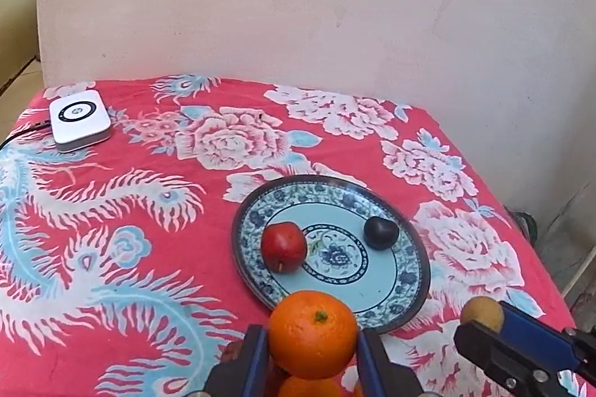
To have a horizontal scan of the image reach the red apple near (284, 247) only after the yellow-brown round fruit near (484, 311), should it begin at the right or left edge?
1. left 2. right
2
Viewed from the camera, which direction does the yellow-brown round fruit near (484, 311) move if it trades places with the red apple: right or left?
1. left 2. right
1
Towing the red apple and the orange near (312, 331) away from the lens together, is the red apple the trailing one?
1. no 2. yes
1
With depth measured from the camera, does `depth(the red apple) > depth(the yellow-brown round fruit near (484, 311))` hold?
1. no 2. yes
2
